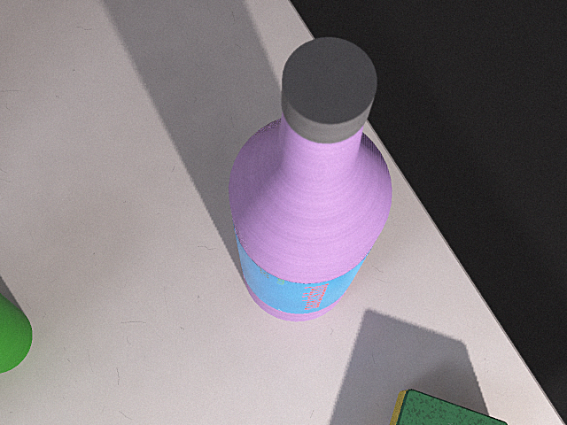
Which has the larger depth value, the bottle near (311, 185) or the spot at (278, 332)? The spot at (278, 332).
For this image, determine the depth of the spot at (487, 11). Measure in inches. 63.8 in.
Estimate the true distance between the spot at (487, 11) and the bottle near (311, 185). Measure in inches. 57.7 in.
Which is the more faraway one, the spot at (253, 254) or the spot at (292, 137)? The spot at (253, 254).
